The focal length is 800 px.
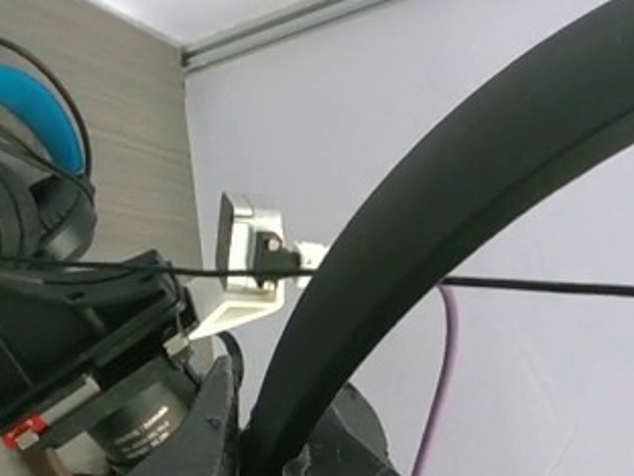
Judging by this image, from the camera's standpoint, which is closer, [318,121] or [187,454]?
[187,454]

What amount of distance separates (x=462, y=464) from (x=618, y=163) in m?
0.34

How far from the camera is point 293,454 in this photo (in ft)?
0.32

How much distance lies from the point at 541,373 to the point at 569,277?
0.328 feet

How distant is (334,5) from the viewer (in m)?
0.94

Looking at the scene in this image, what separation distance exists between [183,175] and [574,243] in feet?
1.45

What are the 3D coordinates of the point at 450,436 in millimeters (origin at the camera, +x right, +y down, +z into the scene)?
(140, 210, 840)

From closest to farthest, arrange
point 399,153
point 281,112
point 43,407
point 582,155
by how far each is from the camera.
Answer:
point 582,155, point 43,407, point 399,153, point 281,112

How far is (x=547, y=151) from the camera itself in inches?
3.18

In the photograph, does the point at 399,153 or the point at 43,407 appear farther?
the point at 399,153

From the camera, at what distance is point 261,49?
3.291ft

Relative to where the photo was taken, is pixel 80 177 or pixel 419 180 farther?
pixel 80 177

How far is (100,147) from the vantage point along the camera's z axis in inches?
31.94

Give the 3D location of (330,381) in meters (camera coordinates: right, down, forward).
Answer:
(0.001, 0.017, 0.092)

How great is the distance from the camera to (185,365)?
0.37 meters

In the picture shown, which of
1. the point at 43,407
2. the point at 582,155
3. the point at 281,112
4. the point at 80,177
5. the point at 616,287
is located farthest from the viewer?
the point at 281,112

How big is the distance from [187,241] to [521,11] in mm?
443

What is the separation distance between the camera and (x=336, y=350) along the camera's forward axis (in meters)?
0.09

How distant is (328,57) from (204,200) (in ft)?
0.74

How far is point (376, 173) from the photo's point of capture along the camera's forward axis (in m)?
0.92

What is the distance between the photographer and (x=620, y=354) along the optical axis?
2.547 ft

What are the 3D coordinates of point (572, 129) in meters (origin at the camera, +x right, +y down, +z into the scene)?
(0.025, -0.011, 0.081)

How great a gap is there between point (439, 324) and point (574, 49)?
0.79m
